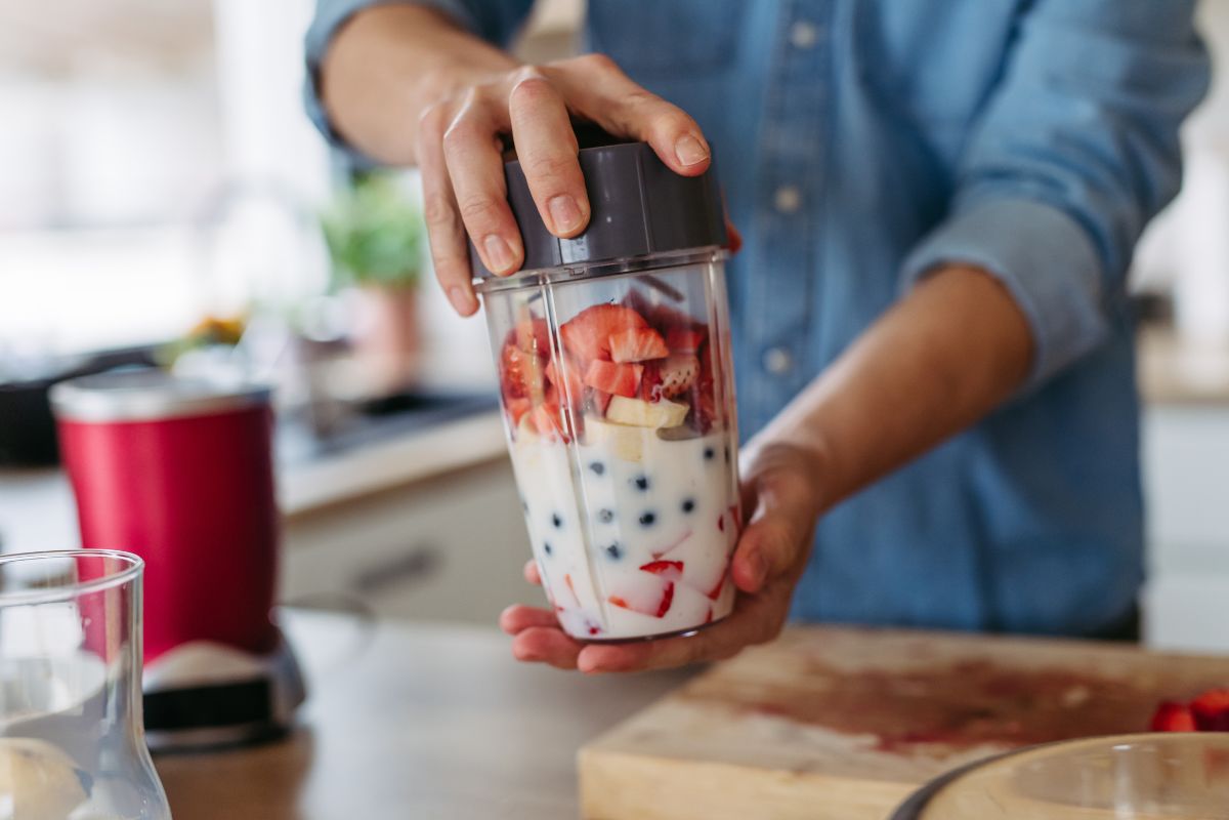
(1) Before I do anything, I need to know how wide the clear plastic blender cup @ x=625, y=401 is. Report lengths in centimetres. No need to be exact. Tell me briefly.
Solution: Roughly 9 cm.
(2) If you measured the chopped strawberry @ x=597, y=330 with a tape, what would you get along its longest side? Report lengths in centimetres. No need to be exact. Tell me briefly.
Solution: Looks like 3 cm.
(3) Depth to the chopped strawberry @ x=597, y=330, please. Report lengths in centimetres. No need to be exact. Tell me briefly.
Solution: Estimated at 74 cm.
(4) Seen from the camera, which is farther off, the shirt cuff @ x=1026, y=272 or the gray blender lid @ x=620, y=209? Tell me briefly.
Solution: I think the shirt cuff.
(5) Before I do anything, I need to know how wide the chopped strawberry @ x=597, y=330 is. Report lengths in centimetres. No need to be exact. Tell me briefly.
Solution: About 2 cm, judging by the image.
